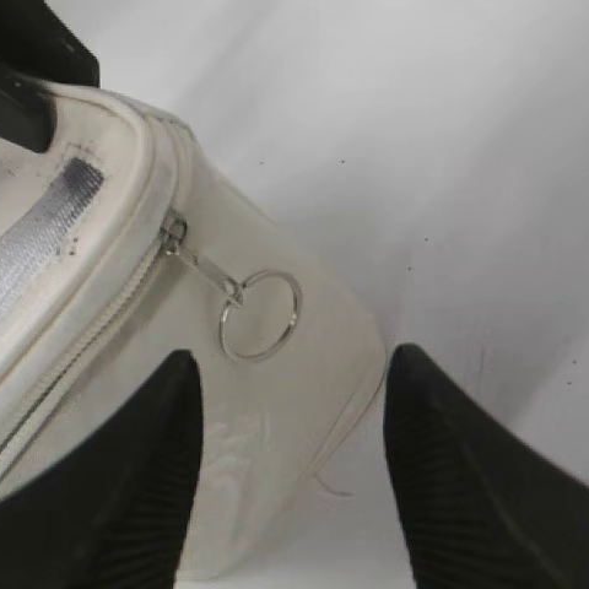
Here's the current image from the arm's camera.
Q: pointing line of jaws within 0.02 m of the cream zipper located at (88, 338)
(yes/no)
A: No.
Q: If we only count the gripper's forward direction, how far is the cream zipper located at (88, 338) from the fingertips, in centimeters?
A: Looks like 1.4 cm.
